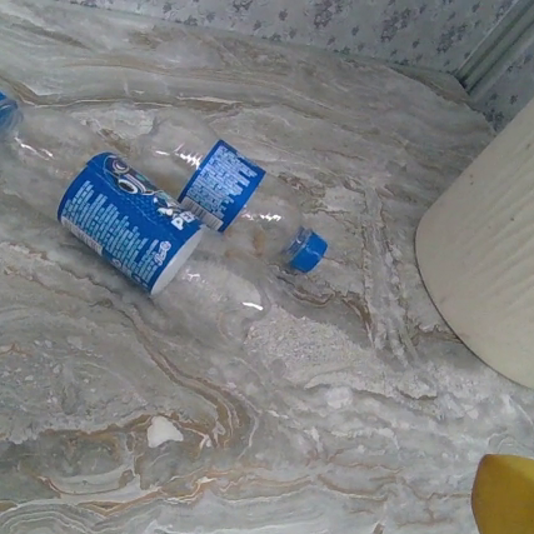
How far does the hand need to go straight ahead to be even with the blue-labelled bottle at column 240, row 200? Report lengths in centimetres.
Approx. 27.1 cm
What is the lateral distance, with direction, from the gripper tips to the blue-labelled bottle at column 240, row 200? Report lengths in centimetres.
0.7 cm right
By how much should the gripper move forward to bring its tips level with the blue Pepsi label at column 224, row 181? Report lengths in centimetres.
Approx. 27.5 cm
